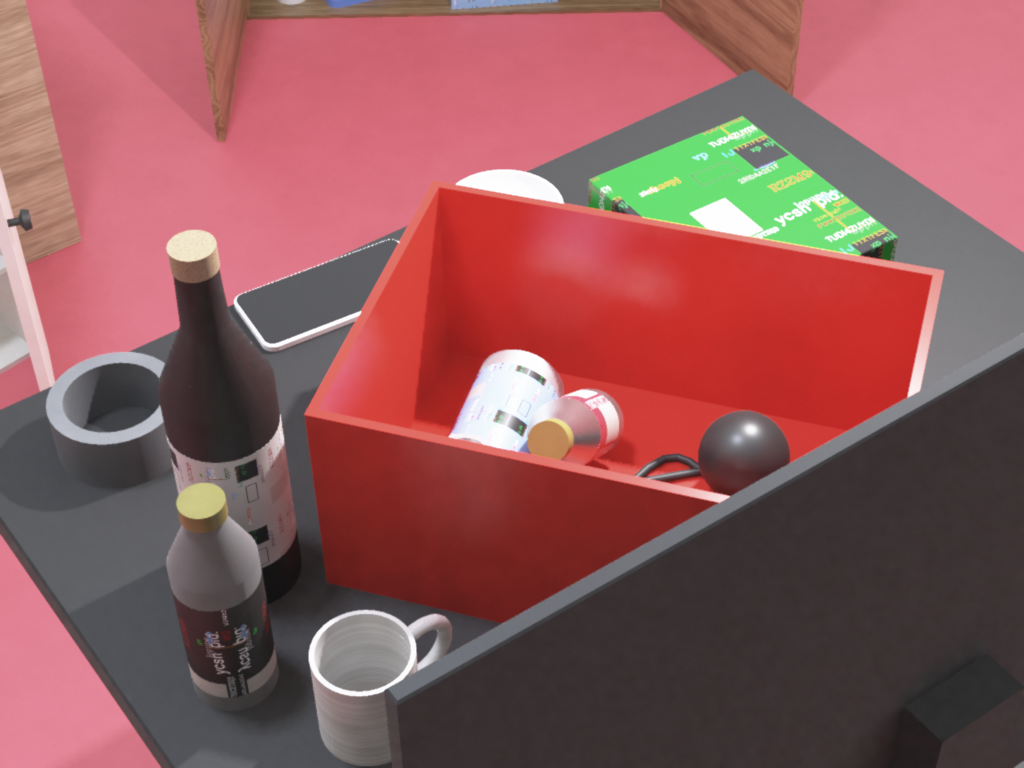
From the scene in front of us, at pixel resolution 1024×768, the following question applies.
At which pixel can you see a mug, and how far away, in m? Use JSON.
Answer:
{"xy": [364, 666], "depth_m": 1.191}

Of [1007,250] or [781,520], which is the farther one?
[1007,250]

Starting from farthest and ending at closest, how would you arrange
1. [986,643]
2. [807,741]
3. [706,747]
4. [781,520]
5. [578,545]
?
[578,545] → [986,643] → [807,741] → [706,747] → [781,520]

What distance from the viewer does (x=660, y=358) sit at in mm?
1377

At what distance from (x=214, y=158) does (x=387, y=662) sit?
187.6 cm

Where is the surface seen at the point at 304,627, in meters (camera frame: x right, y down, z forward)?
(-0.145, 0.171, 1.242)

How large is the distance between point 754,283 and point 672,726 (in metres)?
0.628

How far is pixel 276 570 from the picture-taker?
124.1cm

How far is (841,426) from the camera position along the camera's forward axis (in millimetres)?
1369

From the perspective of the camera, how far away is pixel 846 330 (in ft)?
4.274

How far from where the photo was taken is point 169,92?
3068 millimetres

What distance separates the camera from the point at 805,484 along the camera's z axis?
2.185ft

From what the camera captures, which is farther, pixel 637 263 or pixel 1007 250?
pixel 1007 250

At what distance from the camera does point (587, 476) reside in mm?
1113

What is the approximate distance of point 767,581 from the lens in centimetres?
69.3

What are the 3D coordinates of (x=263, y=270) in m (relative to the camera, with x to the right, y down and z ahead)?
(-0.381, -0.174, 2.720)

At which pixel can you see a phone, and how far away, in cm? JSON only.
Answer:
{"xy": [314, 298], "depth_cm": 148.3}

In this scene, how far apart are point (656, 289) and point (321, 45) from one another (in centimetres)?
196.5

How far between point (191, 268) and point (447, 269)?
34.5cm
